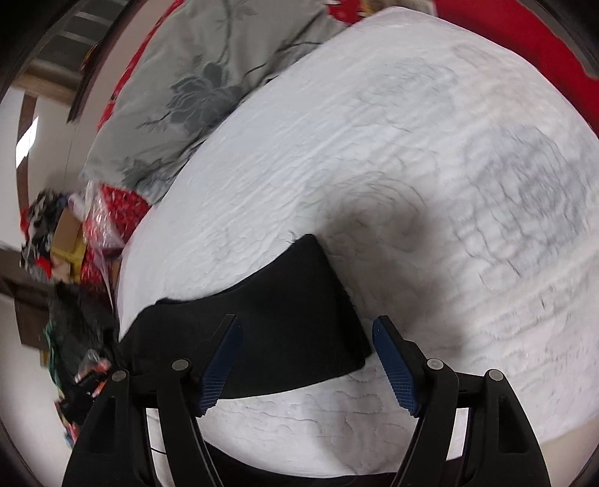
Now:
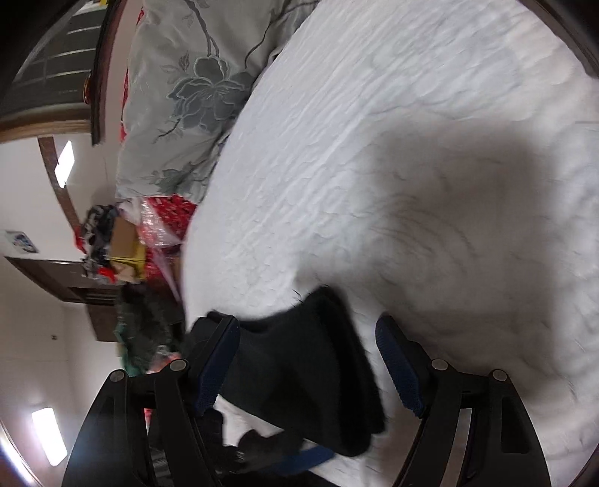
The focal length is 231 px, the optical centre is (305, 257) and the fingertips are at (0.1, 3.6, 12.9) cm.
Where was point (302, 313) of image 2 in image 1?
[296, 253]
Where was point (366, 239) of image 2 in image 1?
[345, 201]
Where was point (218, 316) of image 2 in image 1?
[172, 302]
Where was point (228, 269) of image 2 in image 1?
[192, 251]
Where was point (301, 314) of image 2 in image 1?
[294, 254]
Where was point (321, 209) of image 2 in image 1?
[307, 185]
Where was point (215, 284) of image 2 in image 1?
[171, 270]
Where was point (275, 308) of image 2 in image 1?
[247, 274]
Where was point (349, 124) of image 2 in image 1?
[336, 132]
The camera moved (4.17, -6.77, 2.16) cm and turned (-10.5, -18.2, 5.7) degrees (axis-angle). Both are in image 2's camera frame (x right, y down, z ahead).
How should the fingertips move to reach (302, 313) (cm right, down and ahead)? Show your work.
Same point in image 1: (296, 253)
Lens distortion: small
Without the rotation = (296, 253) rotated by (10.5, 18.2, -5.7) degrees = (369, 206)
Disparity in y = 206 - 313 = -107 px
Pixels from centre = 206 - 257 = -51 px
Depth = (focal length * move down - pixels from centre * move ahead) / disparity = (231 * (-6.77) - (-51) * 2.16) / (-107) = (-1563.87 - (-110.16)) / (-107) = -1453.71 / (-107) = 13.6 cm
Right of the camera = (x - centre x) * depth / focal length = (302 - 305) * 13.6 / 231 = -0.2 cm
Down from the camera = (y - centre y) * depth / focal length = (313 - 257) * 13.6 / 231 = 3.3 cm
From the fingertips = (right, down, depth) - fingertips = (-0.2, 3.3, 13.6) - (0.1, 3.6, 12.9) = (-0.3, -0.3, 0.7) cm
Is that point where the fingertips would close? maybe
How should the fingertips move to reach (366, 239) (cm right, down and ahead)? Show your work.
Same point in image 1: (345, 201)
Lens distortion: small
Without the rotation = (345, 201) rotated by (10.5, 18.2, -5.7) degrees = (425, 135)
Disparity in y = 135 - 239 = -104 px
Pixels from centre = 135 - 257 = -122 px
Depth = (focal length * move down - pixels from centre * move ahead) / disparity = (231 * (-6.77) - (-122) * 2.16) / (-104) = (-1563.87 - (-263.52)) / (-104) = -1300.35 / (-104) = 12.5 cm
Right of the camera = (x - centre x) * depth / focal length = (366 - 305) * 12.5 / 231 = 3.3 cm
Down from the camera = (y - centre y) * depth / focal length = (239 - 257) * 12.5 / 231 = -1.0 cm
From the fingertips = (right, down, depth) - fingertips = (3.3, -1.0, 12.5) - (0.1, 3.6, 12.9) = (3.2, -4.6, -0.4) cm
Is that point where the fingertips would close? no
